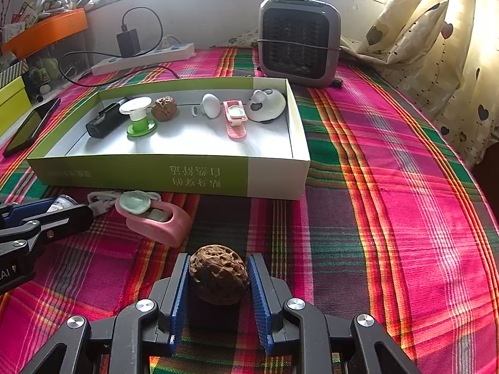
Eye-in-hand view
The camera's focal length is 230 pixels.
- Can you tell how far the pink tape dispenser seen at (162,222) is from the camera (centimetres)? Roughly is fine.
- approximately 13 centimetres
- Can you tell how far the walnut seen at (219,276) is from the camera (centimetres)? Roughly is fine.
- approximately 10 centimetres
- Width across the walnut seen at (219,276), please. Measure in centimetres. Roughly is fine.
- approximately 3 centimetres
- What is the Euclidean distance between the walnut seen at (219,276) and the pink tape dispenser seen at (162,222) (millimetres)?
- approximately 51 millimetres
